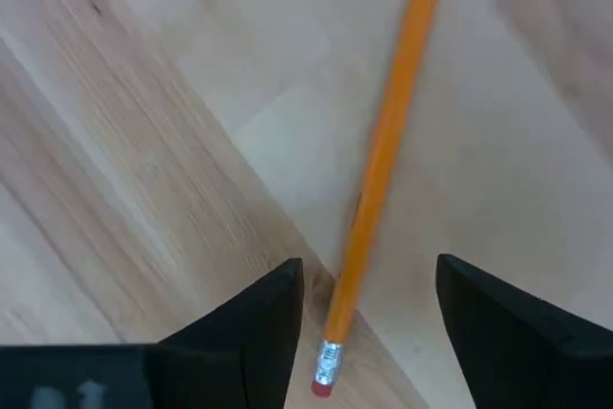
### Which side would I find the pink eraser on relative to my fingers, left or right? Format: JSON
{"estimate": "left"}

### How much more must the gripper move forward for its fingers to be level with the orange pencil? Use centimetres. Format: JSON
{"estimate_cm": 1.1}

### Estimate depth: the pink eraser. Use centimetres. Format: JSON
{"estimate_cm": 12.3}

